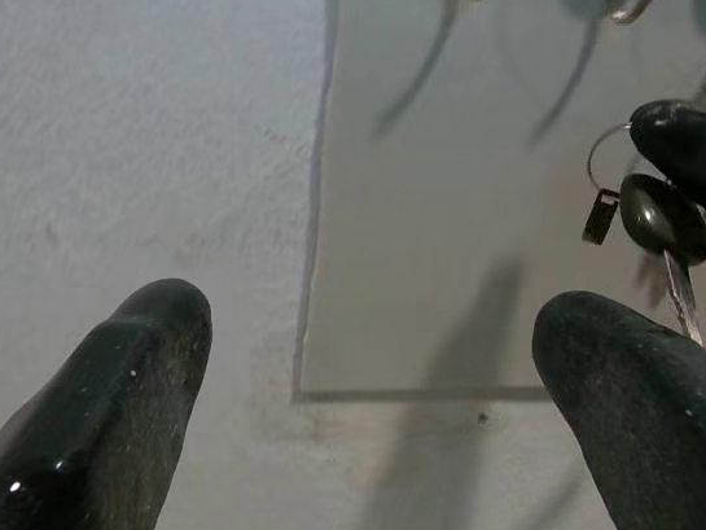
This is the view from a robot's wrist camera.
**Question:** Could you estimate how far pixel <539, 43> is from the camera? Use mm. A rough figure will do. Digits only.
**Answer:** 205

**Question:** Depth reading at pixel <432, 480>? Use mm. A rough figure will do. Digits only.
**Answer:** 260

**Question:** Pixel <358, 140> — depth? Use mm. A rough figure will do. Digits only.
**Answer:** 203

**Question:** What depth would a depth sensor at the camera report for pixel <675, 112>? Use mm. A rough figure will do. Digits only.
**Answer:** 177

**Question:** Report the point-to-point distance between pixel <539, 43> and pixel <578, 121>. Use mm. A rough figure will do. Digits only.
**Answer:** 36

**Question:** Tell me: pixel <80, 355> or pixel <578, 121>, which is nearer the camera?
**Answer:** pixel <80, 355>

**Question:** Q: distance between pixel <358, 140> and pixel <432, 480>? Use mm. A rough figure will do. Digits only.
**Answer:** 168

